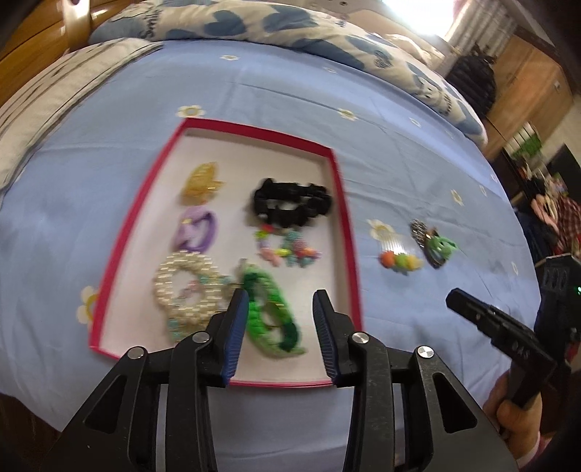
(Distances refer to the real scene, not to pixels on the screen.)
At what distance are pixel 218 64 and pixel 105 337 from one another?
0.585 metres

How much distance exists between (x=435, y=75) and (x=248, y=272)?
52.91 inches

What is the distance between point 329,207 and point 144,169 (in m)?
0.223

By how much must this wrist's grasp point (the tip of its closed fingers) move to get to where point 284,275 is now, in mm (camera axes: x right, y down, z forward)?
(4, 0, 79)

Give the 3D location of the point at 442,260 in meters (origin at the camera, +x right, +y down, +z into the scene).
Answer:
(0.252, 0.034, 0.283)

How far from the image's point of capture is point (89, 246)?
162 millimetres

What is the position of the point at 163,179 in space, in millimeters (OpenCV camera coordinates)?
(-134, -67, 225)

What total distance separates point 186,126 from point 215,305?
242mm

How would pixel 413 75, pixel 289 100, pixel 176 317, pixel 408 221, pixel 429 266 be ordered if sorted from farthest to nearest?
pixel 413 75 > pixel 289 100 > pixel 408 221 > pixel 429 266 > pixel 176 317

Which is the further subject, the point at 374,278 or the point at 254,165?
the point at 254,165

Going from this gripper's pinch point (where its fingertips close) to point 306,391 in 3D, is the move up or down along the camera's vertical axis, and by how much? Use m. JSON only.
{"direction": "down", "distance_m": 0.094}

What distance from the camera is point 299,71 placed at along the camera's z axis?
1.622 ft

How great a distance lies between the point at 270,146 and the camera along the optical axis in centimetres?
29.5

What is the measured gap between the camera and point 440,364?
2.14 inches

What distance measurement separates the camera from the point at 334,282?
0.719ft

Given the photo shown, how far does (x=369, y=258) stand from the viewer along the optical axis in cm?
25.0

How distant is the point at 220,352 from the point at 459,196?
611 millimetres

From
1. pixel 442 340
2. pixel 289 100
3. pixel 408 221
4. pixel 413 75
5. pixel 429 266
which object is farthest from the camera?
pixel 413 75

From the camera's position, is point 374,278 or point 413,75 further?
point 413,75

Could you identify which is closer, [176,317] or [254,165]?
[176,317]

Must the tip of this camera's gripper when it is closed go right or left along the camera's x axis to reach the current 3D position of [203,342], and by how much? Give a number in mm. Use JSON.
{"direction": "left", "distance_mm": 29}

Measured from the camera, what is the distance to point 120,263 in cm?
15.7

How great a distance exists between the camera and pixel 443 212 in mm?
361

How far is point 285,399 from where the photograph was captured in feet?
0.490

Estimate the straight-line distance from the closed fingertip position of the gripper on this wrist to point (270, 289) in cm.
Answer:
5.7

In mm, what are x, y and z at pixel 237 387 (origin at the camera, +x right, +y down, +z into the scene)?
(-34, 116, 145)

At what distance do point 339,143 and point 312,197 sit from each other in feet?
0.600
